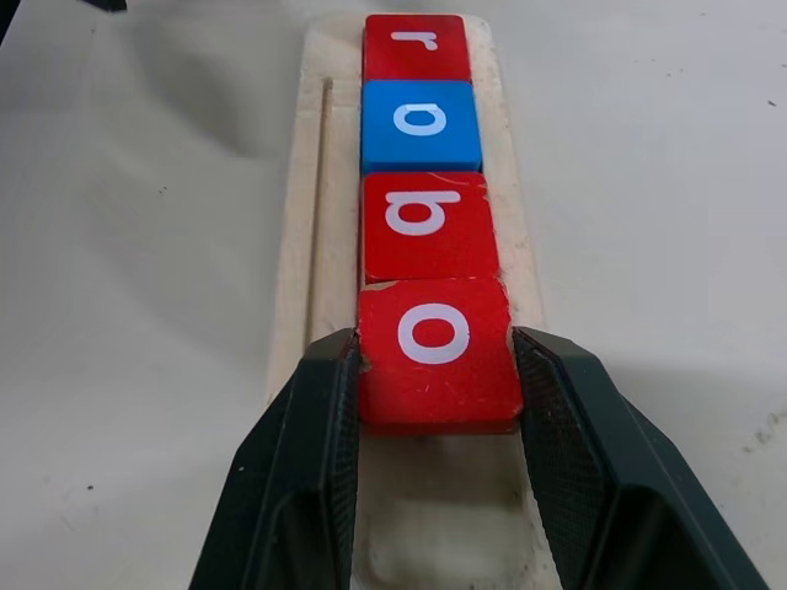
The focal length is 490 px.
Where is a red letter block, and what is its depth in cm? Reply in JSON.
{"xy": [438, 375], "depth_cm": 8.9}
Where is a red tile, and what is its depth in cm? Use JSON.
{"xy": [406, 46], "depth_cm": 14.1}
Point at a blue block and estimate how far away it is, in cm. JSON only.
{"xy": [408, 135], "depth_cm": 12.5}
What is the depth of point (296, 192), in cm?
12.2
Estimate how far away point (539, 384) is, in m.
0.08
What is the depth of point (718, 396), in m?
0.10
